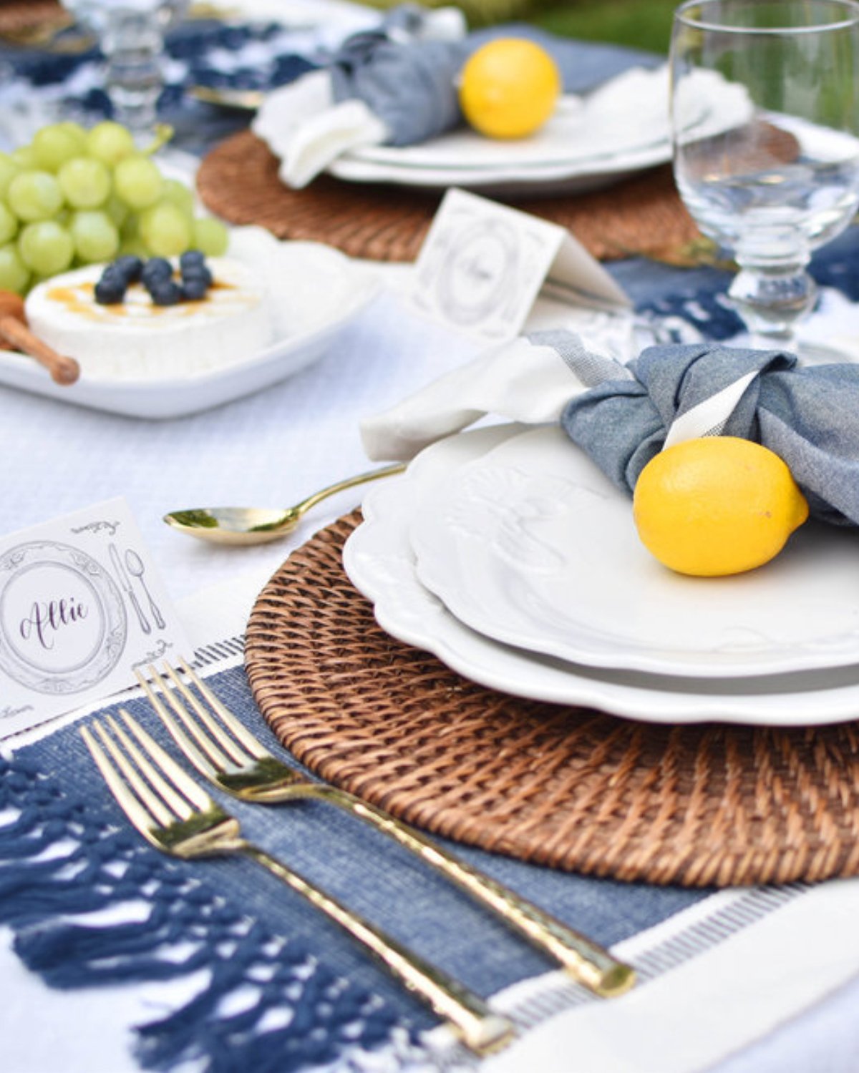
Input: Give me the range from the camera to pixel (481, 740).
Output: 70.9 cm
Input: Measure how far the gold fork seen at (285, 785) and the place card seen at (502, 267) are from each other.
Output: 39.6 cm
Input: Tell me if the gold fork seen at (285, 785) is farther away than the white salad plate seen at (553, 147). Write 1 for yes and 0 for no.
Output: 0
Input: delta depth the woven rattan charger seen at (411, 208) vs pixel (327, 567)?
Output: 35.5 cm
